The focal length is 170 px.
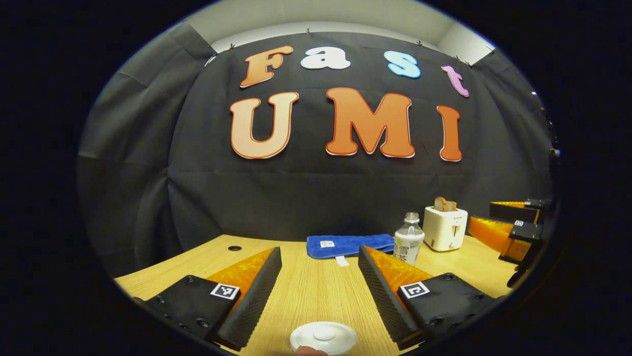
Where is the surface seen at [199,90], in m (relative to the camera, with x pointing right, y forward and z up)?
(-0.628, 0.578, 0.538)

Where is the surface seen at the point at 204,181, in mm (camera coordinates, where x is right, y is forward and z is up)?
(-502, 607, -15)

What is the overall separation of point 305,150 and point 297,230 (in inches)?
14.38

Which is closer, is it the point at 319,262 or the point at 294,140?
the point at 319,262

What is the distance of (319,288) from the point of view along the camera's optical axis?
1.031 feet

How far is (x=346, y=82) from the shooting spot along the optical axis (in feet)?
1.904

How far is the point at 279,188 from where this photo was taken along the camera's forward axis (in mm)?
626

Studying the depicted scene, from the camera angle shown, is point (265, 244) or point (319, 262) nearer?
point (319, 262)

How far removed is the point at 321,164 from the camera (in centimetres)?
60.9

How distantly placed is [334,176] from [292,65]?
645 millimetres

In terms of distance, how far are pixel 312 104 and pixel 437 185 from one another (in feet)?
2.160

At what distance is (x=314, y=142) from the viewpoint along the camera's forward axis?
1.982 ft

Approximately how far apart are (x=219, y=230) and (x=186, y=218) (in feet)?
0.592

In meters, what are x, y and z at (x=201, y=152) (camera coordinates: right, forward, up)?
(-0.519, 0.599, 0.135)

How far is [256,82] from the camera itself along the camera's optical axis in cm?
61.7

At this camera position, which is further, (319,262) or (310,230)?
(310,230)

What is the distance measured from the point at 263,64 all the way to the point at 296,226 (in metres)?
0.923

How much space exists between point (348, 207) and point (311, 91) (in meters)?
0.559

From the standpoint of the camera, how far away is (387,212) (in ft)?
1.978

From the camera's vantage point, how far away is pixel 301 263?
1.496 ft

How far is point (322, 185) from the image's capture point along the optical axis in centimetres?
61.5
